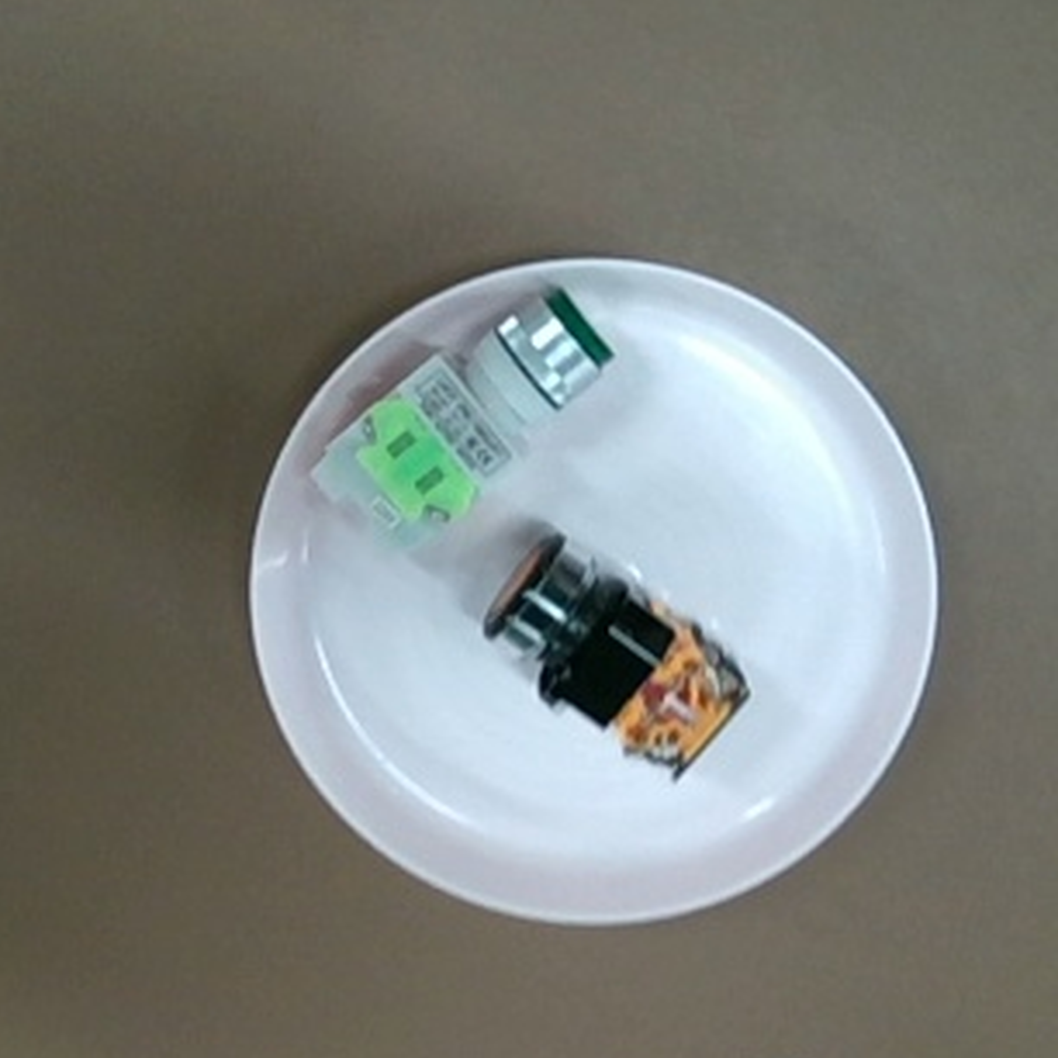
If I'm looking through this camera, how far away is the orange switch located at (624, 658)? About 353mm.
Give me the width of the plate located at (793, 776), please. About 186mm.
Depth estimate for the plate located at (793, 776), please. About 379mm.
